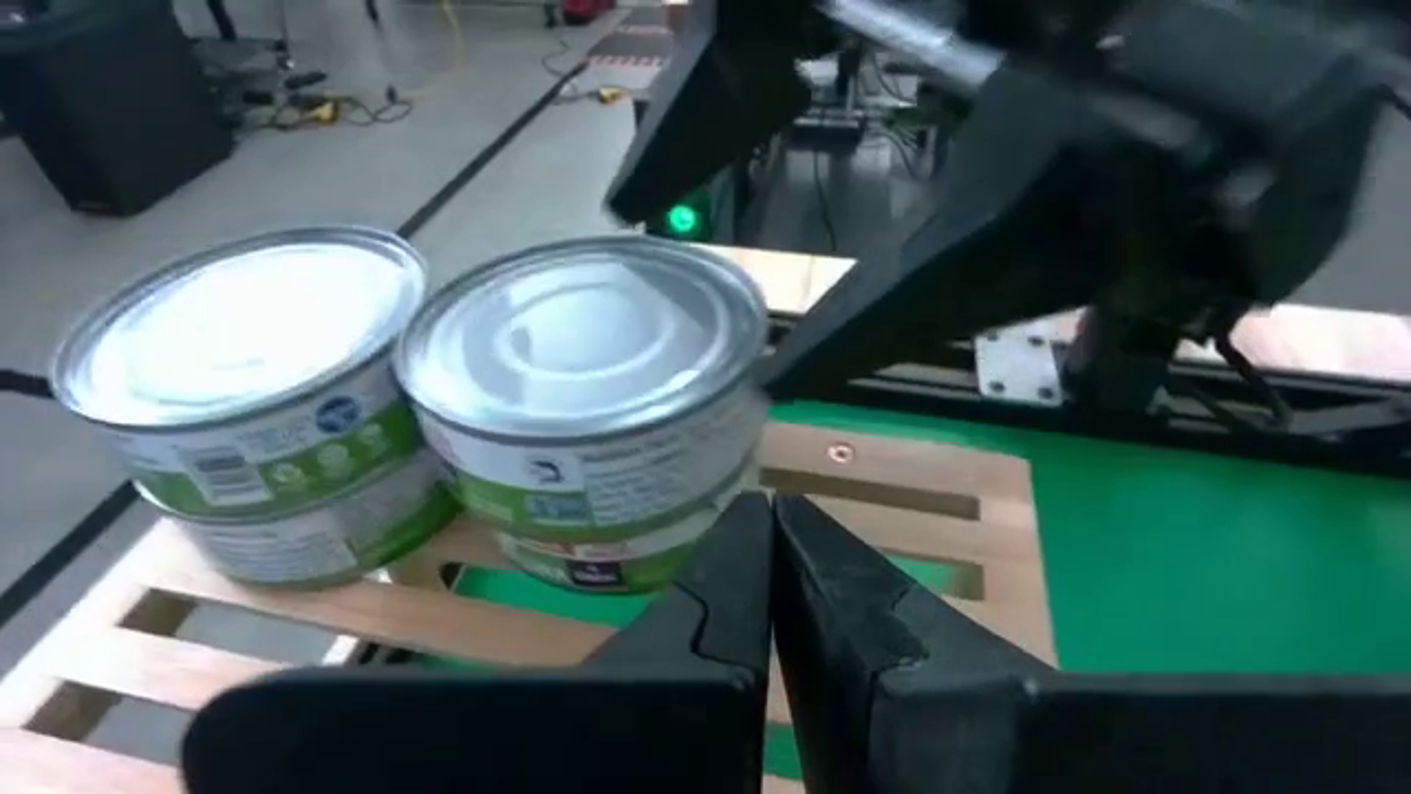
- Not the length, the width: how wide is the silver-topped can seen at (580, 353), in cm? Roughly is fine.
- Somewhere near 8 cm.
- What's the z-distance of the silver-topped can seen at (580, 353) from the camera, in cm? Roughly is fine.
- 16 cm, roughly.
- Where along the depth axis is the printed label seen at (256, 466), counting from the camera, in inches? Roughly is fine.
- 6 in, roughly.
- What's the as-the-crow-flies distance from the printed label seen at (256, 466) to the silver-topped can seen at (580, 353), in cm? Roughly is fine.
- My estimate is 8 cm.
